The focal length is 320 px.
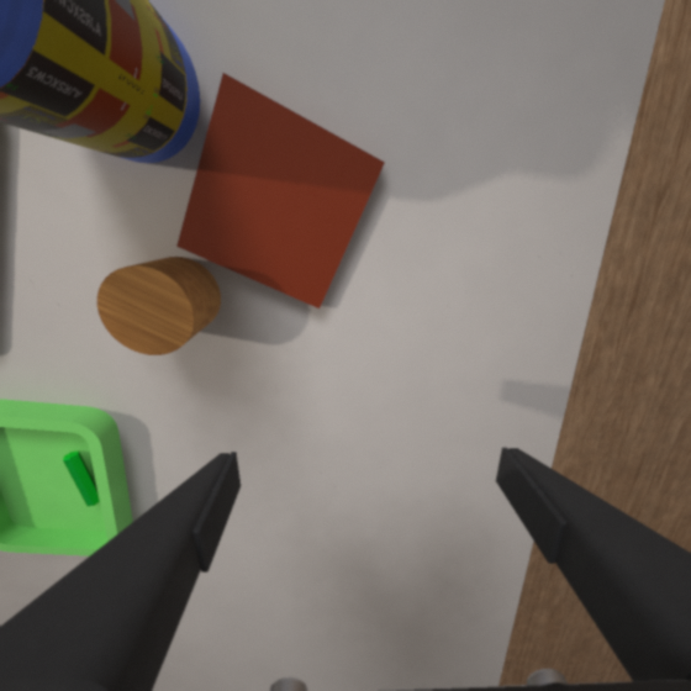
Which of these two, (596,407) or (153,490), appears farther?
(596,407)

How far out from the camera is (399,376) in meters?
0.21

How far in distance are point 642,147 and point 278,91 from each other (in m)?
1.22

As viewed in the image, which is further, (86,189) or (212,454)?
(212,454)

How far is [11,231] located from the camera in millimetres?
171

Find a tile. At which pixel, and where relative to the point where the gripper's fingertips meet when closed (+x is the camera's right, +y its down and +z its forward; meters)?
(275, 194), offset (-0.044, -0.118, 0.056)

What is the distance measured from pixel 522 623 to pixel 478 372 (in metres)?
2.28

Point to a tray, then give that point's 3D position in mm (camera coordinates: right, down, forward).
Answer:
(47,485), at (-218, 102, 231)

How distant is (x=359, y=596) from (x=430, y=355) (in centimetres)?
24.9

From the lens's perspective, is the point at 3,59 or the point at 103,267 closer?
the point at 3,59

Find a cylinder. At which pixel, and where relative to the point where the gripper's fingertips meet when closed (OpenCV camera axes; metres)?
[158,304], offset (-0.096, -0.060, 0.042)

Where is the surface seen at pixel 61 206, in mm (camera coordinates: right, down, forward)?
(-151, -74, 168)

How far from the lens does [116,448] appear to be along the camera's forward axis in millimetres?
220

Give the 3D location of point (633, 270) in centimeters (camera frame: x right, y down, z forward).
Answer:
(92.9, -24.1, 101.9)

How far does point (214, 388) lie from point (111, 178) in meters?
0.13

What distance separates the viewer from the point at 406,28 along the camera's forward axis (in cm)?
14.7

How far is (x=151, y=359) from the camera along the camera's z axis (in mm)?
202

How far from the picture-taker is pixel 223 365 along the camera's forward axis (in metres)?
0.20

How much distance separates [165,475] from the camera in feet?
0.77

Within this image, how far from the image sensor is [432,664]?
1.129ft
